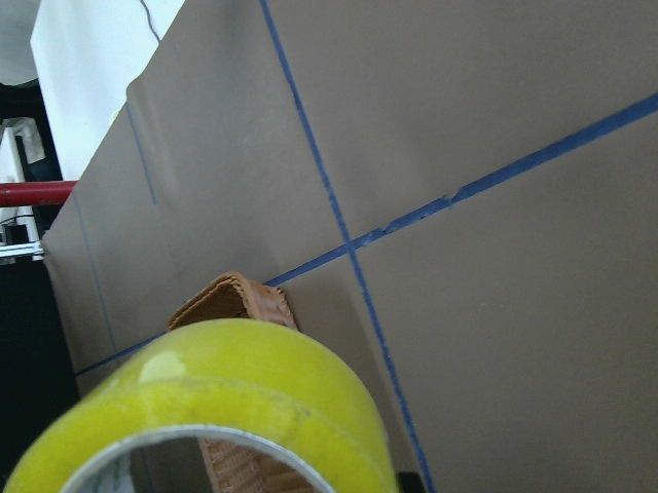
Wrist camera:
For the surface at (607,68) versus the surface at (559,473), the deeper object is the surface at (559,473).
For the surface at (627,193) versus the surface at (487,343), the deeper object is the surface at (487,343).
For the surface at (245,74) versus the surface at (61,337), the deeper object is the surface at (61,337).
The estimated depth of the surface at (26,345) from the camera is 132.8 centimeters.
